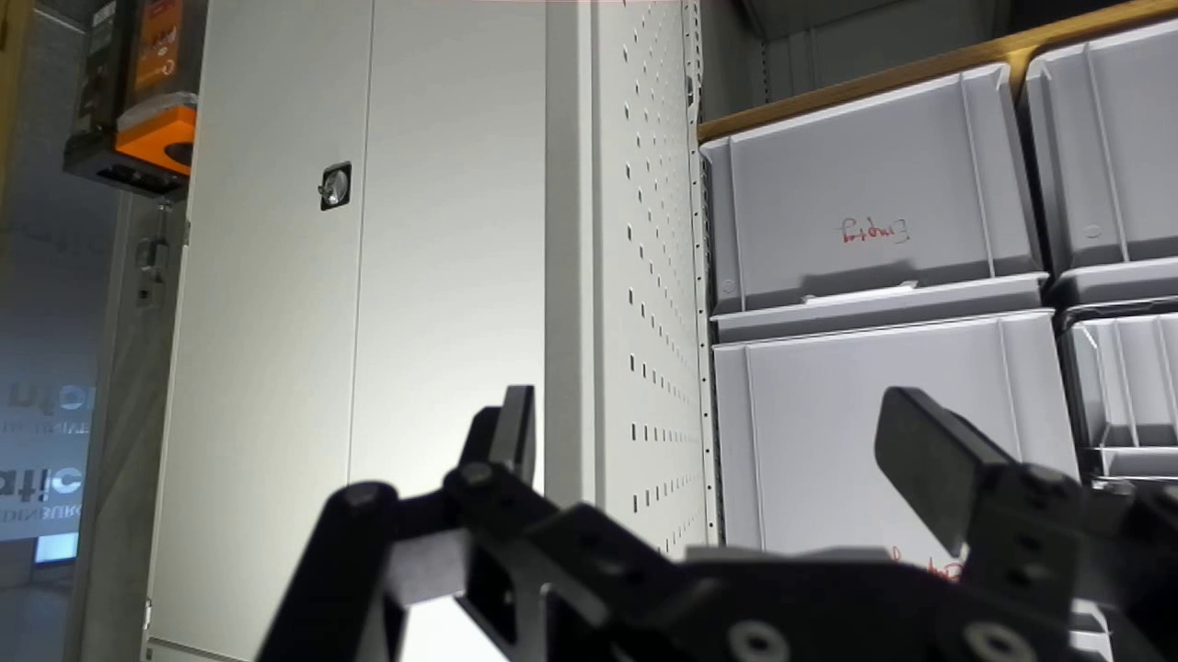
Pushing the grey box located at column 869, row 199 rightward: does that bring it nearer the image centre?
No.

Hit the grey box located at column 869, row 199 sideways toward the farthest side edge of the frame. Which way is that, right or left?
Left.

